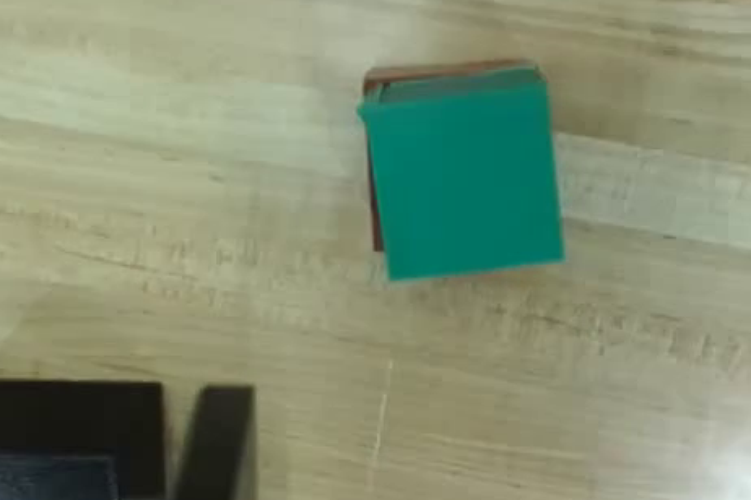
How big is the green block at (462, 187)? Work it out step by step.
Actual size ≈ 5.3 cm
Edge pixels: (450, 79), (473, 271)
Size in the image = √((473 − 450)² + (271 − 79)²) = 193 px
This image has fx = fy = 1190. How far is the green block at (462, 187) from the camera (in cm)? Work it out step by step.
Depth = focal length × actual size ÷ size in the image = 1190 × 5.3 ÷ 193 = 32.7 cm
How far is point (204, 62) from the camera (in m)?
0.379
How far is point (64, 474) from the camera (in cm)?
34.5
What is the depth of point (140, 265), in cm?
39.8
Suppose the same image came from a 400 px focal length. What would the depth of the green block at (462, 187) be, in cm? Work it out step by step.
Depth = focal length × actual size ÷ size in the image = 400 × 5.3 ÷ 193 = 11.0 cm
